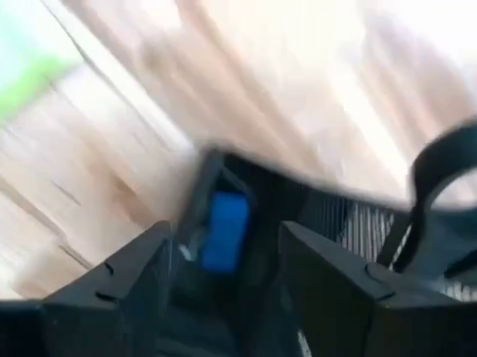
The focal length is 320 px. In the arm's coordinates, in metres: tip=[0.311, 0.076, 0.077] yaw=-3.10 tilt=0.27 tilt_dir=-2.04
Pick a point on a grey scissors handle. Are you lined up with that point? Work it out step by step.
Grey scissors handle: pixel (461, 188)
Where the gripper would land: (199, 195)
Gap right in the image: about 0.196 m
Gap up in the image: about -0.002 m
Image right, in the arm's axes = (cos(yaw), sin(yaw)) = (cos(-3.10), sin(-3.10)) = (-0.999, -0.042)
Image up, in the arm's axes = (-sin(yaw), cos(yaw)) = (0.042, -0.999)
Move = gap right * image right + gap up * image up = 0.196 * (-0.999, -0.042) + (-0.002) * (0.042, -0.999) = (-0.196, -0.006) m
Goal = tip + move = (0.311, 0.076) + (-0.196, -0.006) = (0.115, 0.070) m
Length of the move = sqrt((-0.196)^2 + (-0.006)^2) = 0.196 m
Lined up (within 0.02 m)? 0.196 >= 0.02, so no
